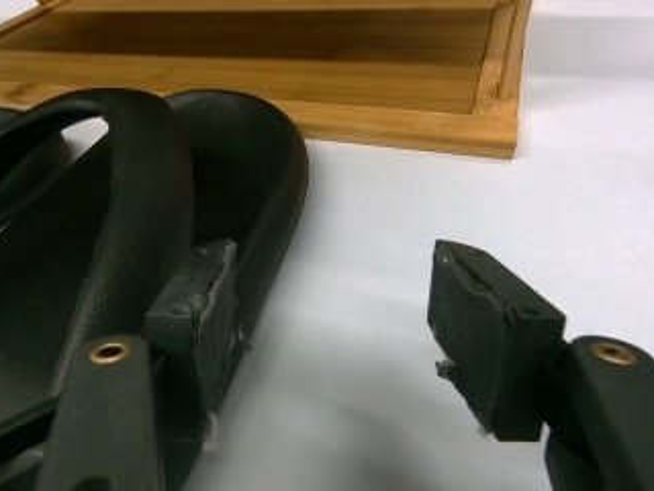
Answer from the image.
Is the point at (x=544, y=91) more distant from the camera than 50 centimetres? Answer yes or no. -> No
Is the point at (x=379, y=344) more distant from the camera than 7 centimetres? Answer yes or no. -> Yes
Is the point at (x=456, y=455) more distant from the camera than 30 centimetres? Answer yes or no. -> No
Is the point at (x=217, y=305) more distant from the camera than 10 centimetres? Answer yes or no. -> No
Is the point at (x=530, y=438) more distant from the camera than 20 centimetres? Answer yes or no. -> No
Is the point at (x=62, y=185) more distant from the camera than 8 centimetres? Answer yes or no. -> Yes
